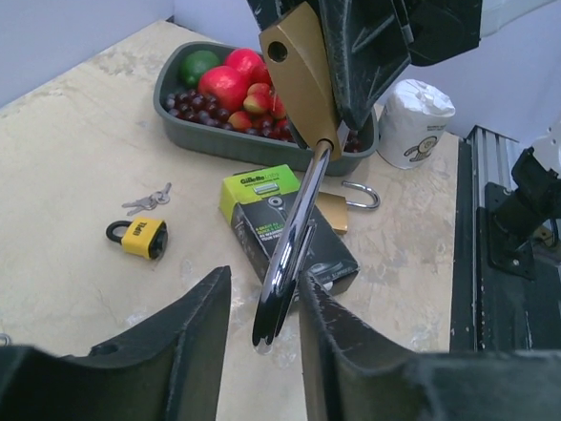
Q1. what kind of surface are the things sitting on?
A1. they're on a light, beige-coloured tabletop.

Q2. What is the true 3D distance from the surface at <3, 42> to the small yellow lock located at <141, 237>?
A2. about 36.6 cm

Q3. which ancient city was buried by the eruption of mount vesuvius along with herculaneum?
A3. pompeii

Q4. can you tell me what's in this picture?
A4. a robot's view of a table with padlocks, some keys, a green and black box and a bin of fruit, with robot arm parts around it.

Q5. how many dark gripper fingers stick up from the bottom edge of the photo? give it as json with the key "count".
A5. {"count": 2}

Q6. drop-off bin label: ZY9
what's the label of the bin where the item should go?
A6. ZY9

